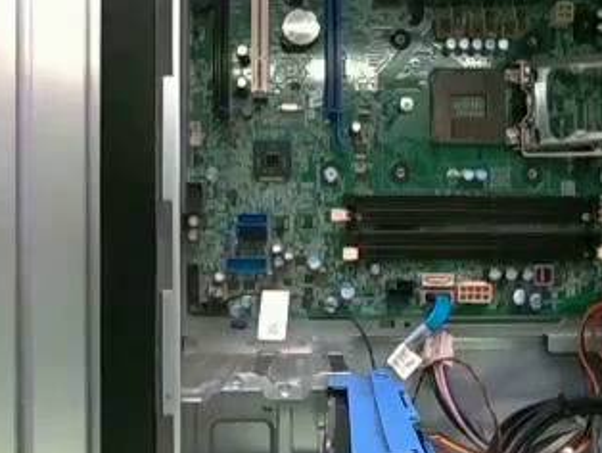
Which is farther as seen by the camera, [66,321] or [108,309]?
[66,321]

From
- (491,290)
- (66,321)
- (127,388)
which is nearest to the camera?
(127,388)

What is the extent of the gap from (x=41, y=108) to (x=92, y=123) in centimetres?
3.1

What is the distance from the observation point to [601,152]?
407 mm

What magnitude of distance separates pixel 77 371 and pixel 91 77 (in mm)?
169

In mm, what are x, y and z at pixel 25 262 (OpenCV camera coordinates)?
(-157, 21, 442)

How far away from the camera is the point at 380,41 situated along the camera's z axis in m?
0.427

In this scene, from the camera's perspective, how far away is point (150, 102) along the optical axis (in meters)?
0.270

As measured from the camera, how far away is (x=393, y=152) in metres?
0.424

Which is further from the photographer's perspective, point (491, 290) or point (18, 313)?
point (18, 313)

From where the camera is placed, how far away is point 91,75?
17.55 inches

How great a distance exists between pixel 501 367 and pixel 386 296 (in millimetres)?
81

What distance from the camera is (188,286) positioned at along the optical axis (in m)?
0.418

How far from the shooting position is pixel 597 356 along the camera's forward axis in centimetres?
41.5

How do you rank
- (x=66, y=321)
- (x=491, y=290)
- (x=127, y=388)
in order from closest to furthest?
(x=127, y=388), (x=491, y=290), (x=66, y=321)

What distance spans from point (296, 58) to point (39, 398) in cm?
24.2

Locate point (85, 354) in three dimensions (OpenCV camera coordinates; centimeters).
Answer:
(-12.3, 7.3, 43.9)

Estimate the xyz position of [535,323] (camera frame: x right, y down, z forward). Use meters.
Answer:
(0.135, 0.056, 0.428)

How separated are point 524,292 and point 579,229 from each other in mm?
48

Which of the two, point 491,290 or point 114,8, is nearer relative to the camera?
point 114,8

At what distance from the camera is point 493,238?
416 millimetres

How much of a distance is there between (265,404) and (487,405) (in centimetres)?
12.7

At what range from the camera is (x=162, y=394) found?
270 millimetres
